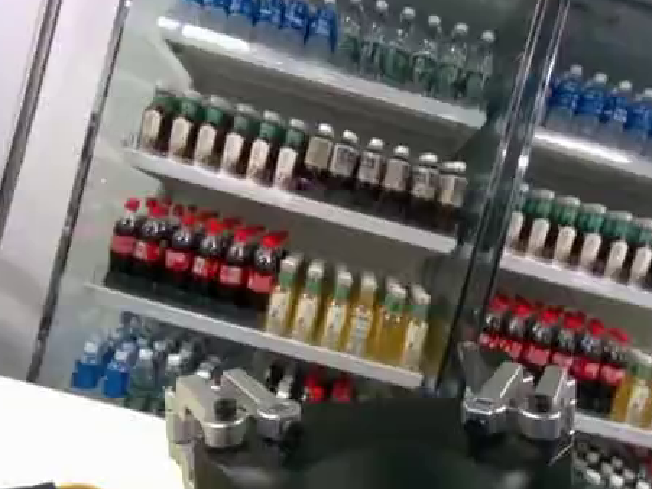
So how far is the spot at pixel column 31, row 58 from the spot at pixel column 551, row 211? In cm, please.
188.8 cm
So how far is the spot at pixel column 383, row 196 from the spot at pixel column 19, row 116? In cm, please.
145.8 cm
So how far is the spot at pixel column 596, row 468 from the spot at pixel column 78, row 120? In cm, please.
206.7 cm
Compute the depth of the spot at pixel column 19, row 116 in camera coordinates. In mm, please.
1846 mm
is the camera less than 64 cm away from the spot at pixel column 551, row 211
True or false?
false
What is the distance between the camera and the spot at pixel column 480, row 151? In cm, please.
121.8 cm
